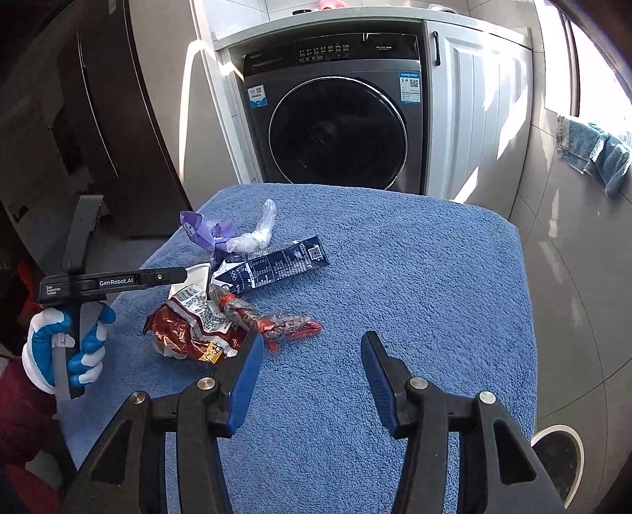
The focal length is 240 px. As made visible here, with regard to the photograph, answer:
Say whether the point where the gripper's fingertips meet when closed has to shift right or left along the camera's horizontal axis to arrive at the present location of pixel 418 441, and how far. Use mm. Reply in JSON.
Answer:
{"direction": "right", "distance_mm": 28}

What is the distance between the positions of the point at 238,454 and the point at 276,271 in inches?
7.77

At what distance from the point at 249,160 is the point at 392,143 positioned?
0.544 meters

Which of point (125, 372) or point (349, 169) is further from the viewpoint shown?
point (349, 169)

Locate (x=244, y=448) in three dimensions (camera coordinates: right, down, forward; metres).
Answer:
(-0.058, 0.148, 0.165)

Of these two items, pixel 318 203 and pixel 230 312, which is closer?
pixel 230 312

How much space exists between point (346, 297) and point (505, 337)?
18.2cm

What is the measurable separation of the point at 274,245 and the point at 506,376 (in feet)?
1.075

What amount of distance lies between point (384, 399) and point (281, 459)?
14.3 centimetres

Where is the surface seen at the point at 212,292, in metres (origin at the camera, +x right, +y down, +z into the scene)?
(-0.102, 0.017, 0.235)

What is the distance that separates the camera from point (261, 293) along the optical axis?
0.285m

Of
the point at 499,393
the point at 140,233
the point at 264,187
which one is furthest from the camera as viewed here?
the point at 140,233

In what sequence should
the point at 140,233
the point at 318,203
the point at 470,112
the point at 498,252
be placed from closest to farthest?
the point at 498,252, the point at 318,203, the point at 470,112, the point at 140,233

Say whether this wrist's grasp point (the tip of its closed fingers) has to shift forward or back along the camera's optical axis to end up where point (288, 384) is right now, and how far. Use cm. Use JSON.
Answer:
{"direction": "forward", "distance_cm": 7.5}

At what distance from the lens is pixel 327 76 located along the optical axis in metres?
0.562

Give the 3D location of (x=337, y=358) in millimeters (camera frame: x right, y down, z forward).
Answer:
(23, 76, 214)

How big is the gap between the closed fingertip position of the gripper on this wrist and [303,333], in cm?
10.1

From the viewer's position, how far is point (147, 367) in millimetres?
228

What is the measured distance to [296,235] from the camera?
0.347m

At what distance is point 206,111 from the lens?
66.5 cm

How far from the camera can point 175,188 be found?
101.3 centimetres

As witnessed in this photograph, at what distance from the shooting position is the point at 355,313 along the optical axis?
0.799ft

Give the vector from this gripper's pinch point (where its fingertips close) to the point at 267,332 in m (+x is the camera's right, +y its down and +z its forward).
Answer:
(-0.041, 0.015, 0.084)

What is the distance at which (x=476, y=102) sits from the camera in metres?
0.506

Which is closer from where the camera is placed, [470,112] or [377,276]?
[377,276]

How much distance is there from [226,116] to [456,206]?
807mm

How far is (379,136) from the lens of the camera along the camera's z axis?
2.204 ft
